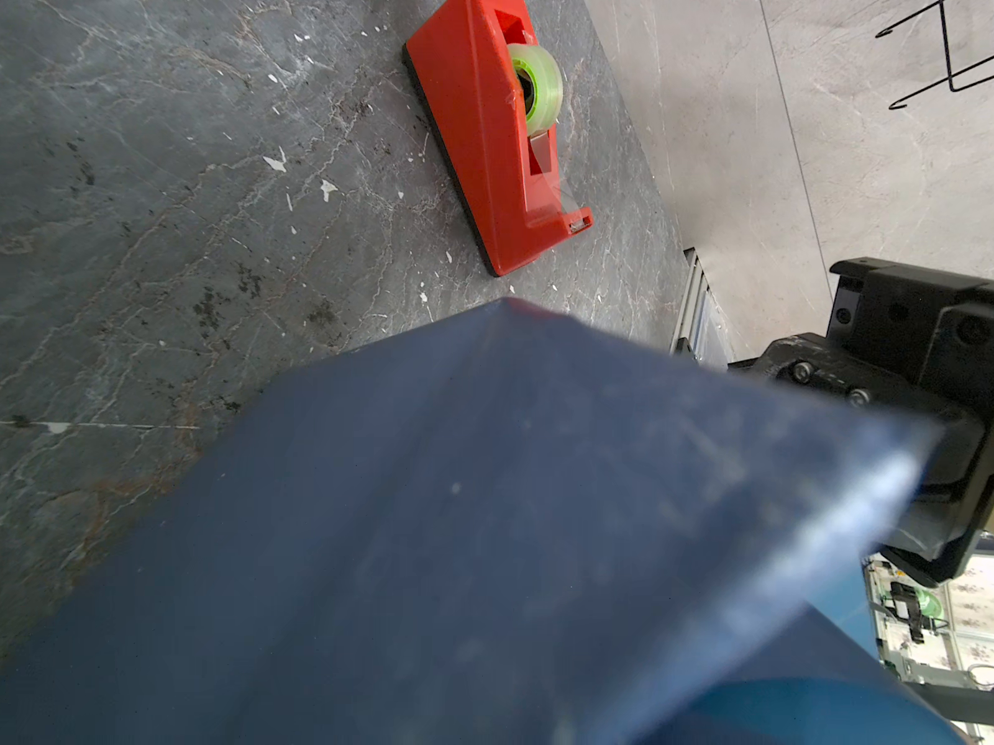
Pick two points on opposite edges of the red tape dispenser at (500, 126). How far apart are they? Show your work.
Physical span ≈ 8.2 cm
Edge pixels: (442, 150), (561, 102)
Apparent span = sqrt((561 - 442)^2 + (150 - 102)^2) = 128 px
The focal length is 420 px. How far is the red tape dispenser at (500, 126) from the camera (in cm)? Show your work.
Distance = focal length * physical span / apparent span = 420 * 8.2 / 128 = 26.9 cm
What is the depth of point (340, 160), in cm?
22.4
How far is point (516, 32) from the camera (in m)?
0.265
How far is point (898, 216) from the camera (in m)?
0.600
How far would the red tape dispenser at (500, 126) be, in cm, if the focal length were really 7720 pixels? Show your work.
Distance = focal length * physical span / apparent span = 7720 * 8.2 / 128 = 494.6 cm
